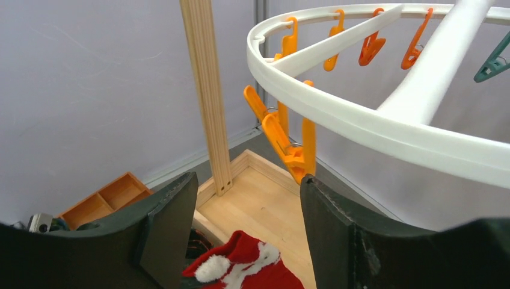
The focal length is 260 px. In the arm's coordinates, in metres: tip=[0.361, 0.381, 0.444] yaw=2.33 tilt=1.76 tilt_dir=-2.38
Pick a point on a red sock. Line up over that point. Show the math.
Red sock: pixel (243, 263)
Where the gripper would land: (248, 251)
Offset right in the image ≈ -0.004 m
Offset up in the image ≈ -0.004 m
Image right, in the arm's axes = (cos(yaw), sin(yaw)) = (cos(2.33), sin(2.33)) = (-0.688, 0.725)
Image up, in the arm's axes = (-sin(yaw), cos(yaw)) = (-0.725, -0.688)
Move = offset right * image right + offset up * image up = -0.004 * (-0.688, 0.725) + (-0.004) * (-0.725, -0.688) = (0.006, 0.000) m
Target = tip + move = (0.361, 0.381) + (0.006, 0.000) = (0.367, 0.381) m
Distance to move = sqrt(0.006^2 + 0.000^2) = 0.006 m
Lined up before the move (within 0.02 m)? 0.006 < 0.02, so yes
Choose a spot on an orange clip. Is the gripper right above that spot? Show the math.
Orange clip: pixel (406, 60)
Where the gripper would land: (248, 251)
Offset right in the image ≈ 0.217 m
Offset up in the image ≈ 0.246 m
Image right, in the arm's axes = (cos(yaw), sin(yaw)) = (cos(2.33), sin(2.33)) = (-0.688, 0.725)
Image up, in the arm's axes = (-sin(yaw), cos(yaw)) = (-0.725, -0.688)
Move = offset right * image right + offset up * image up = 0.217 * (-0.688, 0.725) + 0.246 * (-0.725, -0.688) = (-0.328, -0.012) m
Target = tip + move = (0.361, 0.381) + (-0.328, -0.012) = (0.033, 0.369) m
Distance to move = sqrt((-0.328)^2 + (-0.012)^2) = 0.328 m
Lined up (within 0.02 m)? 0.328 >= 0.02, so no
